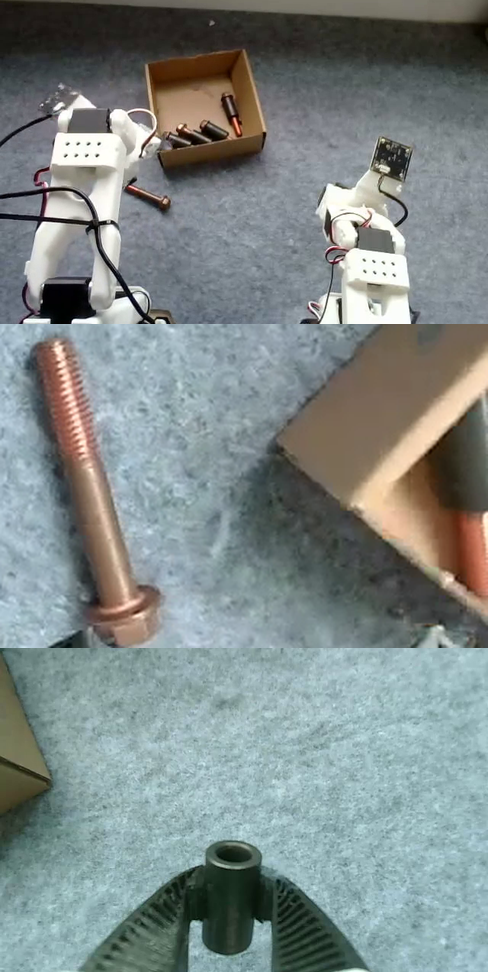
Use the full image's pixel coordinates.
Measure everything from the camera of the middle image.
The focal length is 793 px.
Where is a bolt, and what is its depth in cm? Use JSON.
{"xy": [86, 495], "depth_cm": 18.9}
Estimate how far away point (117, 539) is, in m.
0.194
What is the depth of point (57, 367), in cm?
18.0
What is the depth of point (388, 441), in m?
0.148
